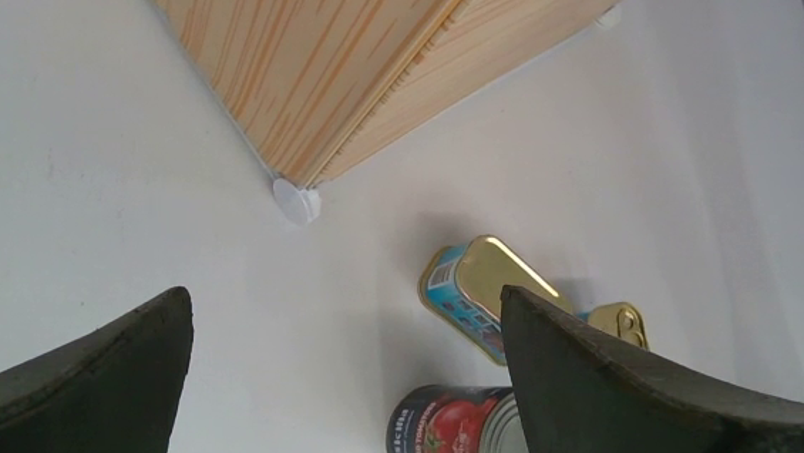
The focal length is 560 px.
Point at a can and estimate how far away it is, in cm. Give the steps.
Pixel: (464, 279)
Endpoints: (461, 331), (523, 261)
Apparent size = sqrt((523 - 461)**2 + (331 - 261)**2) = 94 px
True size ~ 6.7 cm
Depth = focal length * true size / apparent size = 560 * 6.7 / 94 = 39.9 cm
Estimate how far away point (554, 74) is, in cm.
51.2
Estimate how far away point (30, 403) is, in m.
0.08
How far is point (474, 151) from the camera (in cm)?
45.5
